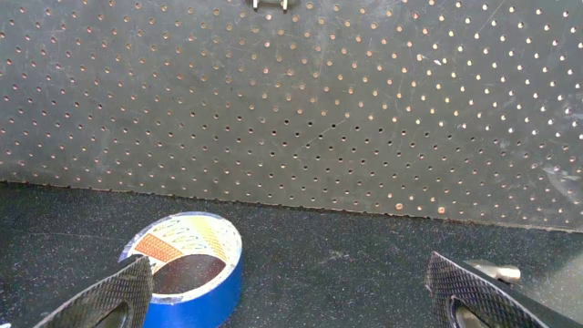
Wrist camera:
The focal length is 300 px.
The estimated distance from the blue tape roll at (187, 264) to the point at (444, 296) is 24.4 centimetres.
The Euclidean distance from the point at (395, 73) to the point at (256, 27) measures 14.7 centimetres.
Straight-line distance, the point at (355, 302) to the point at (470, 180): 20.1 centimetres.
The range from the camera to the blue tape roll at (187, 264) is 27.9 centimetres.
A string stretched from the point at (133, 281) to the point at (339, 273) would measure 22.7 centimetres.
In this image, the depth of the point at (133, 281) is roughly 8.5 centimetres.
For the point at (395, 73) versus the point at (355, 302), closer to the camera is the point at (355, 302).
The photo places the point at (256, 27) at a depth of 29.1 centimetres.
